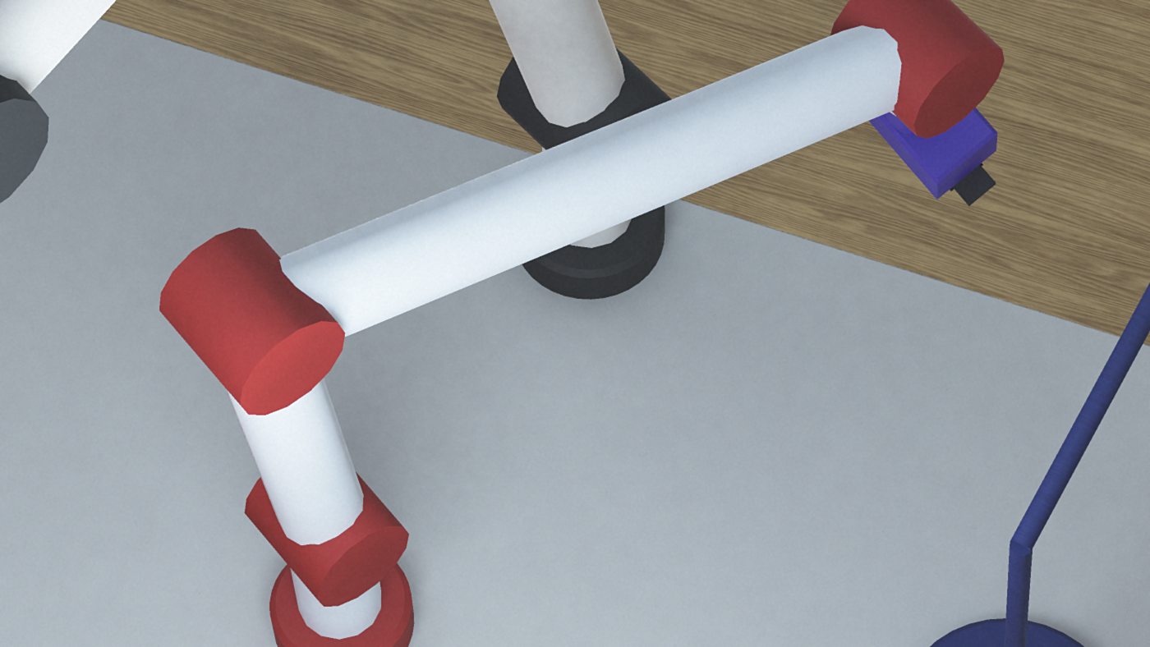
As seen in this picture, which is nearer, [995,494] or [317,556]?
[317,556]

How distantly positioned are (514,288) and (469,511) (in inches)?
6.53

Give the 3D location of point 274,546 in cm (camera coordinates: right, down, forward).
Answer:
(-17.5, 13.0, 197.1)

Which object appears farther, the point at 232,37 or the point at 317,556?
the point at 232,37

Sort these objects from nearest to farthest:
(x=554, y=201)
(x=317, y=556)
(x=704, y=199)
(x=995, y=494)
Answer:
(x=554, y=201) → (x=317, y=556) → (x=995, y=494) → (x=704, y=199)

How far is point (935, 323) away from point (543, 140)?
0.987 feet

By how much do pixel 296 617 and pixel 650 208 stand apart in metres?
0.405

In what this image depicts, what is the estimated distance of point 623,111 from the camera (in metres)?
2.055

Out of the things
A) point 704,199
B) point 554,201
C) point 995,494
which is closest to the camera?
point 554,201

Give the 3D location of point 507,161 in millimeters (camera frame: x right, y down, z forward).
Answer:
(-46, -109, 2272)

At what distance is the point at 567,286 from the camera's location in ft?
7.226

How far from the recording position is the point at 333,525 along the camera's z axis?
1925 millimetres

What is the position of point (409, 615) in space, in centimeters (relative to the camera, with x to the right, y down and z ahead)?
(-10.1, 17.9, 206.9)

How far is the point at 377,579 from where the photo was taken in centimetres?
199.1

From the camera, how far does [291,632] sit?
206.1cm

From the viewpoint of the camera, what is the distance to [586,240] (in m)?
2.189

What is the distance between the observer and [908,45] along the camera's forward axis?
6.069 feet

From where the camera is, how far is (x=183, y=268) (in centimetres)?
173.2

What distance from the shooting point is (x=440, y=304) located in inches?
87.26

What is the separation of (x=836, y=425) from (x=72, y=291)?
20.05 inches

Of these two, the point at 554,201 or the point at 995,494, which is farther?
the point at 995,494

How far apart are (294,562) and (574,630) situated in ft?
0.721

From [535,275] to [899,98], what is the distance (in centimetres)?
42.1
